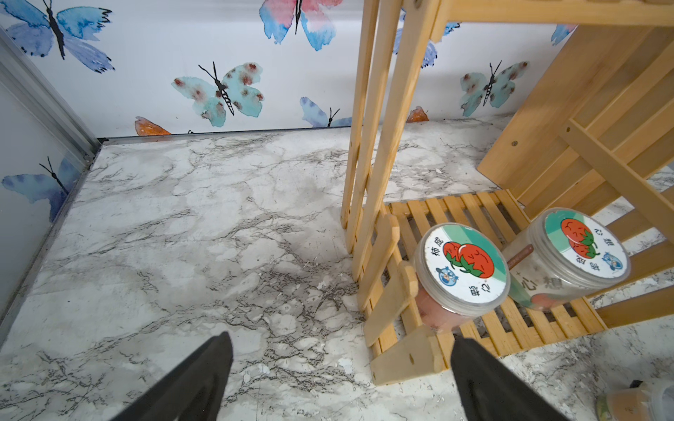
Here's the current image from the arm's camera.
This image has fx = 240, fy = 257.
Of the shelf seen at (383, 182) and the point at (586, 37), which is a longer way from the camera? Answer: point at (586, 37)
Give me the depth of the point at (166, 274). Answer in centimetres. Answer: 30.1
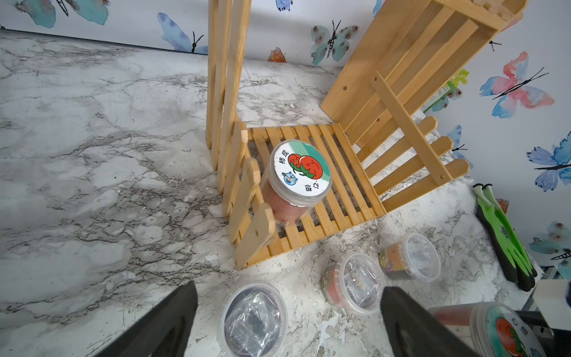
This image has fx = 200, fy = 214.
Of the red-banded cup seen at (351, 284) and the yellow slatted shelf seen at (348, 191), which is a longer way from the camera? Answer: yellow slatted shelf
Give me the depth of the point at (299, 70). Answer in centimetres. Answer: 53.2
